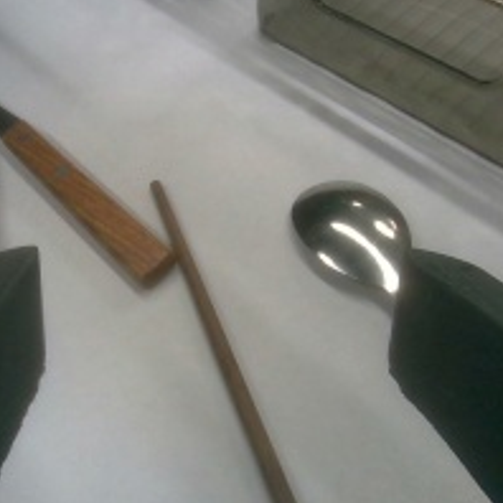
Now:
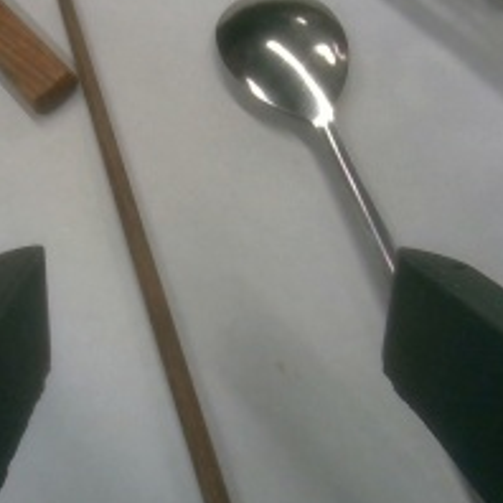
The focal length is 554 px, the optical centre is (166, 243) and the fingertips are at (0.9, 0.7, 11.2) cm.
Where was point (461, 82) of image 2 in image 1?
out of view
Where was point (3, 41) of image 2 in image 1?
[113, 229]
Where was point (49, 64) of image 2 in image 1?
[154, 247]
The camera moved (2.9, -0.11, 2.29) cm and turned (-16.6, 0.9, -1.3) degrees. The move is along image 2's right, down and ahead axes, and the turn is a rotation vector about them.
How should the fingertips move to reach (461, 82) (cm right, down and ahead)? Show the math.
Same point in image 1: out of view, so can't triangulate
Estimated depth ≈ 16.3 cm
Right of the camera = (x − centre x) × depth / focal length = (461 − 166) × 16.3 / 554 = 8.7 cm
Down from the camera = (y − centre y) × depth / focal length = (82 − 243) × 16.3 / 554 = -4.7 cm
From the fingertips = (right, down, depth) − fingertips = (8.7, -4.7, 16.3) − (0.9, 0.7, 11.2) = (7.8, -5.4, 5.1) cm
Would closing now pinch that exact spot? no
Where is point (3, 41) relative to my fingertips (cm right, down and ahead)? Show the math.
Same point in image 1: (113, 229)
Lens distortion: small
Corrected for the turn = (113, 229) rotated by (16.6, -0.9, 1.3) degrees = (103, 61)
Shift in x = 103 − 3 = 100 px
Pixels from centre = 103 − 166 = -63 px
Depth = (focal length × move right − pixels from centre × move ahead) / shift = (554 × 2.9 − (-63) × 2.29) / 100 = (1606.6 − (-144.27)) / 100 = 1750.87 / 100 = 17.5 cm
Right of the camera = (x − centre x) × depth / focal length = (3 − 166) × 17.5 / 554 = -5.1 cm
Down from the camera = (y − centre y) × depth / focal length = (41 − 243) × 17.5 / 554 = -6.4 cm
From the fingertips = (right, down, depth) − fingertips = (-5.1, -6.4, 17.5) − (0.9, 0.7, 11.2) = (-6.0, -7.1, 6.3) cm
Would closing now pinch that exact spot? no
